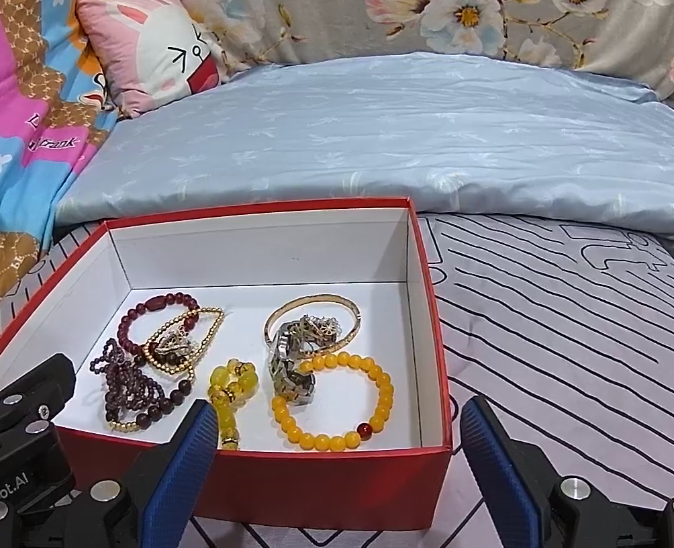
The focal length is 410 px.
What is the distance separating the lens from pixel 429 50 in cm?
99.0

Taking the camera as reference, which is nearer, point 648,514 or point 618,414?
point 648,514

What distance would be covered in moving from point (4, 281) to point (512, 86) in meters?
0.975

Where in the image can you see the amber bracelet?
[336, 399]

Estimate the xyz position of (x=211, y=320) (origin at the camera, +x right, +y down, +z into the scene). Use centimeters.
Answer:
(-8.6, 3.1, 27.7)

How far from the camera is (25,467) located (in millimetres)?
74

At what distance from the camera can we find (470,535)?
144mm

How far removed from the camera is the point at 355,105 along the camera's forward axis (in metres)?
0.642

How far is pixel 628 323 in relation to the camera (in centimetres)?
23.5

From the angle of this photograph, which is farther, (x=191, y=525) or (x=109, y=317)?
(x=109, y=317)

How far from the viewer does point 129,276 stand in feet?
1.016

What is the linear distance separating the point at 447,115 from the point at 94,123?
59.6 centimetres

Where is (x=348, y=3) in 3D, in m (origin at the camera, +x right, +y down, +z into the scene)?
(0.029, -0.709, 0.922)

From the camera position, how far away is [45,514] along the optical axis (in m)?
0.061

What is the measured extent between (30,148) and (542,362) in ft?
2.273

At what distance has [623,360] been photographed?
0.685 feet

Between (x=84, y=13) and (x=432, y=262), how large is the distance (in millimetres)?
960

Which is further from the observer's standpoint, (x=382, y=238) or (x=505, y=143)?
(x=505, y=143)
